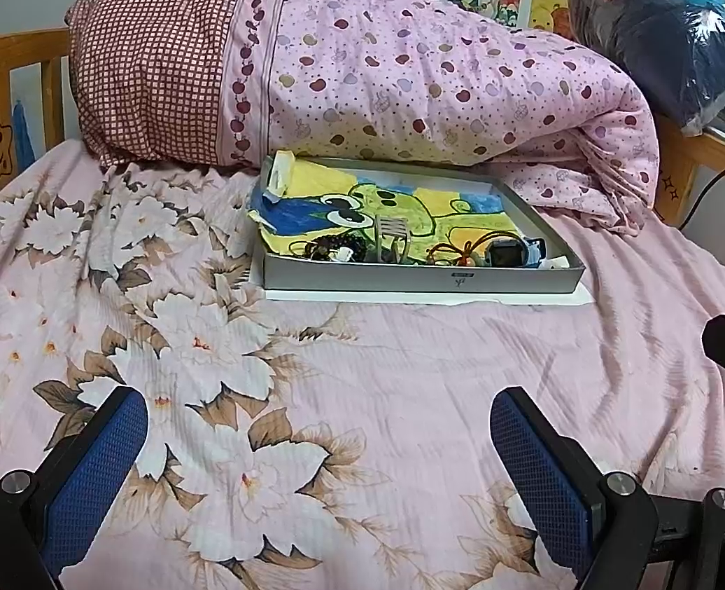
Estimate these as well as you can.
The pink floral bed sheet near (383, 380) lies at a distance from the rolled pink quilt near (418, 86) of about 39 cm.
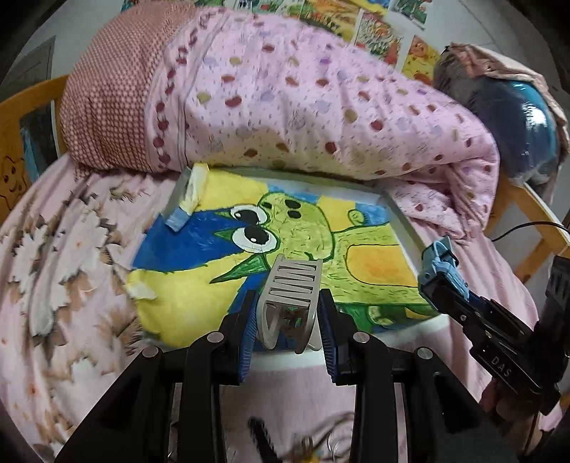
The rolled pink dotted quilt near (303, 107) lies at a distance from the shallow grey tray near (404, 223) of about 24 cm.
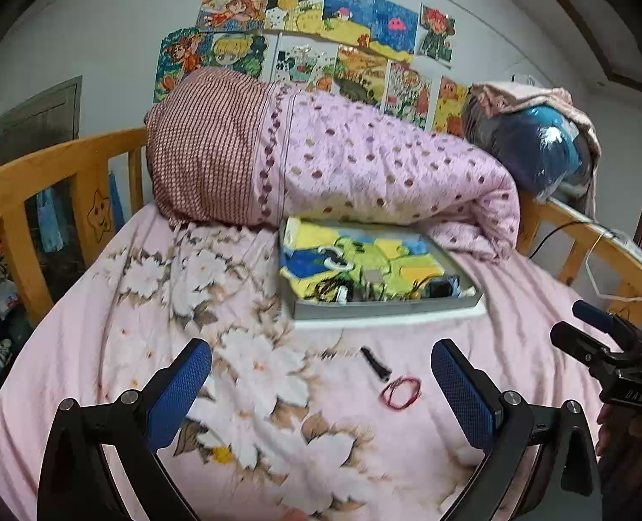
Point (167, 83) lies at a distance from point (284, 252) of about 105 cm.
